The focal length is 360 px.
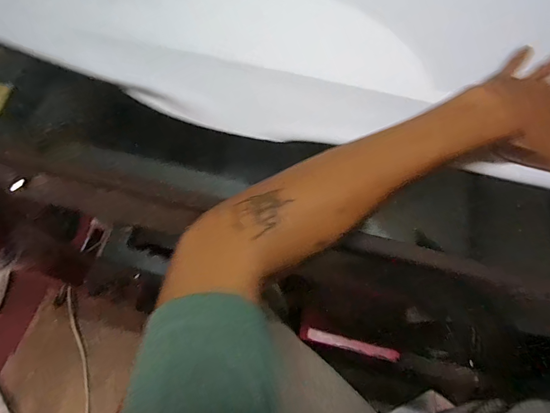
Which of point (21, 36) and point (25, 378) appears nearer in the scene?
point (21, 36)

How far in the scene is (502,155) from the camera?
0.324m

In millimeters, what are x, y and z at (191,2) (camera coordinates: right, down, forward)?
(-102, -246, 441)

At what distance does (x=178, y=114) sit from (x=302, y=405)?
395 millimetres

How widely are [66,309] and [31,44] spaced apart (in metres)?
0.888

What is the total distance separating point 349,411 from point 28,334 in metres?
0.905

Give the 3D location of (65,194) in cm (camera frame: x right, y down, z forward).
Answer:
(-37.8, -2.2, 65.5)

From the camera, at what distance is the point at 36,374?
3.155 ft

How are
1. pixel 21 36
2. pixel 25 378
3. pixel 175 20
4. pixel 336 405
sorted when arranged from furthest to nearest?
1. pixel 25 378
2. pixel 336 405
3. pixel 175 20
4. pixel 21 36

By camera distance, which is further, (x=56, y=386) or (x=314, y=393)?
(x=56, y=386)

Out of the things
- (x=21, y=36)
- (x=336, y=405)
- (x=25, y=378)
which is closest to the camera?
(x=21, y=36)

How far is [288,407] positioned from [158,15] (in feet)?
1.663

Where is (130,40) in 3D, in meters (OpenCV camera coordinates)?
(-0.156, -0.179, 0.394)

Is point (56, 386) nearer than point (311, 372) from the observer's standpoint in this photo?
No

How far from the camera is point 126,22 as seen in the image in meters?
0.406

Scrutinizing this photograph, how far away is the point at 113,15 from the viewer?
404 mm

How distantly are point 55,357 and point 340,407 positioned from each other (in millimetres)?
866

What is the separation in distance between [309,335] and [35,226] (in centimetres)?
51.1

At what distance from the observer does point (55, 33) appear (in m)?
0.369

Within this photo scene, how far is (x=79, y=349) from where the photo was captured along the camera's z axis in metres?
1.038

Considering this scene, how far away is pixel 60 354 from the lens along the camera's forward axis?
100.4 cm

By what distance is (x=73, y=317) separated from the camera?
103.9 cm

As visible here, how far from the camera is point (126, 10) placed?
1.353ft
